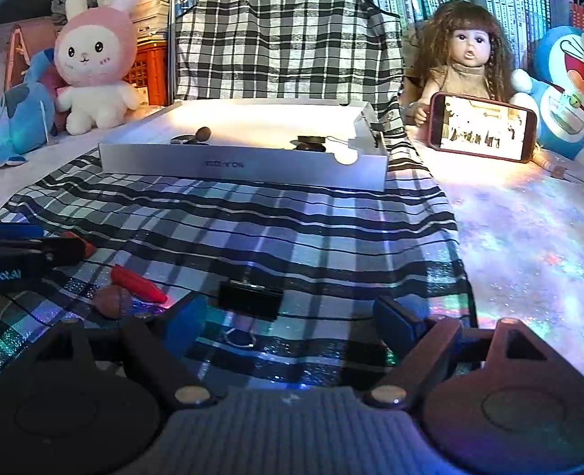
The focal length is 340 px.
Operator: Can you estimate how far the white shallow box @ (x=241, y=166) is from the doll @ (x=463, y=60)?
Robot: 36.4cm.
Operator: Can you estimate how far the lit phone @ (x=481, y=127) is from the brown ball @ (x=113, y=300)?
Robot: 45.2cm.
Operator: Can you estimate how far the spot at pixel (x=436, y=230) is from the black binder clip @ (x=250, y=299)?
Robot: 13.9cm.
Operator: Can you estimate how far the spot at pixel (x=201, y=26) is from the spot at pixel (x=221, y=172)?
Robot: 36.9cm.
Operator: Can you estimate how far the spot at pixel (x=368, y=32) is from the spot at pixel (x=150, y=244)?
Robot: 45.6cm.
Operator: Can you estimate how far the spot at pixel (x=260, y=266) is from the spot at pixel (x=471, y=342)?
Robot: 14.4cm.
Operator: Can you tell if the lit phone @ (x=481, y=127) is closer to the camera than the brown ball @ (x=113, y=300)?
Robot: Nope.
